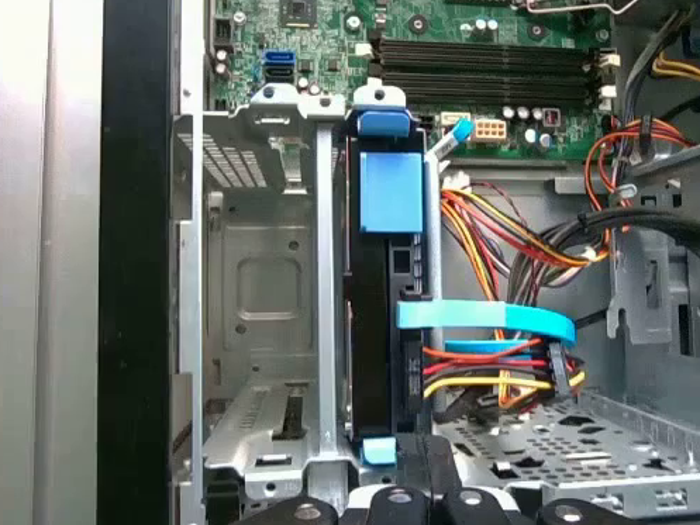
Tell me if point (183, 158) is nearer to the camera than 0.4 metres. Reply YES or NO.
YES

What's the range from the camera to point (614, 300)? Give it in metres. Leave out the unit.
0.289

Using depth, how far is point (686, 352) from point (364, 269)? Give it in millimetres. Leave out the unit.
266

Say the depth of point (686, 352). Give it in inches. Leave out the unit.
13.4

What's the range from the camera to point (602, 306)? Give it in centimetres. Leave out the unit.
34.8

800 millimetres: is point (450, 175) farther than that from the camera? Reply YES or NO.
NO

